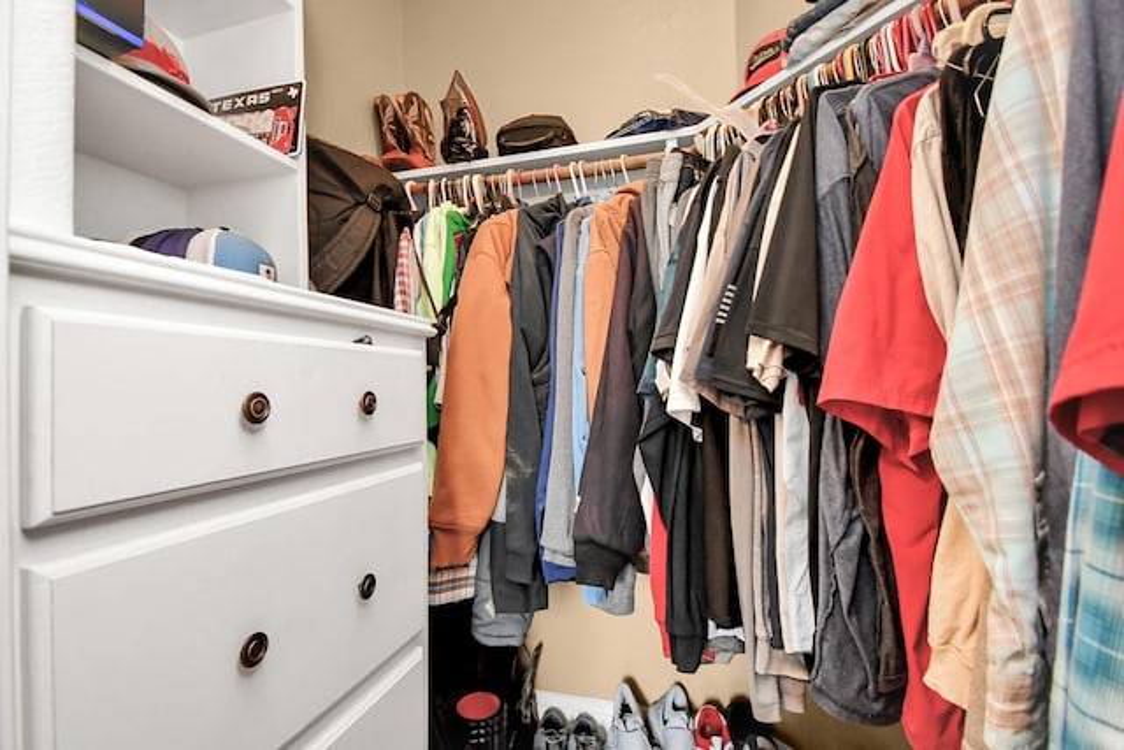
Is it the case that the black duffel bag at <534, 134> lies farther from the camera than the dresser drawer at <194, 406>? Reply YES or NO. YES
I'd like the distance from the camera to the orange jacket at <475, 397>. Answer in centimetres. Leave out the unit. 134.7
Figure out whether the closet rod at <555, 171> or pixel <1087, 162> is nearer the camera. pixel <1087, 162>
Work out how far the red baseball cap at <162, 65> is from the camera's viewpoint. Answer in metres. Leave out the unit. 1.047
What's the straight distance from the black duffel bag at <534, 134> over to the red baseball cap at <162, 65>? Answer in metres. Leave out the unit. 0.952
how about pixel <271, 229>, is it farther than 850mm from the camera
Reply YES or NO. YES
